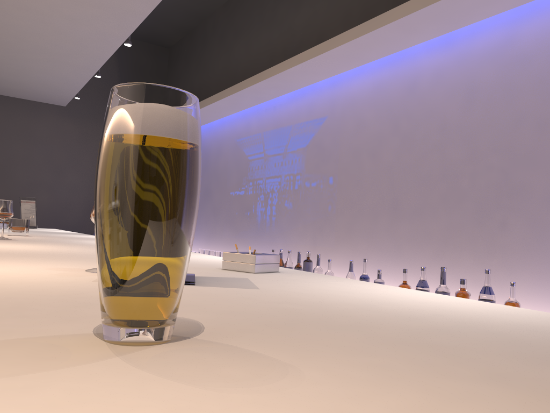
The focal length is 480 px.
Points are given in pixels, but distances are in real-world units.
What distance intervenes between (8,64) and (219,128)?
7.41ft

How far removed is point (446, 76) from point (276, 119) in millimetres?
1952

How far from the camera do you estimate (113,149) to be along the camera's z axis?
0.45 metres

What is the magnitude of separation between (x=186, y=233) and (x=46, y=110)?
693 centimetres

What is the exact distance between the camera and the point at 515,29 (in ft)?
8.59

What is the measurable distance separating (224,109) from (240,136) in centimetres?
40

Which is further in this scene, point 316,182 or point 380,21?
point 316,182

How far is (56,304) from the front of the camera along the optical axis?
0.65 meters

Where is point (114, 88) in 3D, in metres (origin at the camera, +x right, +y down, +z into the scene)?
(-0.16, -0.12, 0.47)

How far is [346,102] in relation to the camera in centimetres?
378

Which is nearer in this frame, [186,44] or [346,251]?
[346,251]

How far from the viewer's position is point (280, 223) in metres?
4.43

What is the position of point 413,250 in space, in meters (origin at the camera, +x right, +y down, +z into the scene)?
(0.90, 0.28, 3.09)

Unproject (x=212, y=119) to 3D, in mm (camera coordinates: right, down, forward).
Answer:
(-706, -986, 5417)

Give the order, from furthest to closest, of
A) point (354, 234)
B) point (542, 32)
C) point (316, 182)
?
point (316, 182)
point (354, 234)
point (542, 32)

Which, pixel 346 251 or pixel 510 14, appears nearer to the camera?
pixel 510 14

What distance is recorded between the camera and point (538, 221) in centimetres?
243

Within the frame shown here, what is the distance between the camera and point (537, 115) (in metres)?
2.48

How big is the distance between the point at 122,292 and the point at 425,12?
2594 millimetres

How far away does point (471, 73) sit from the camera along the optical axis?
2831mm

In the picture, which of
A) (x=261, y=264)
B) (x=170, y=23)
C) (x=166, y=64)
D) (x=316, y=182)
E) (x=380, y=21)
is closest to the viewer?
(x=261, y=264)

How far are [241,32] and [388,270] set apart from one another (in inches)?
136

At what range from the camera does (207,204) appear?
5817 mm
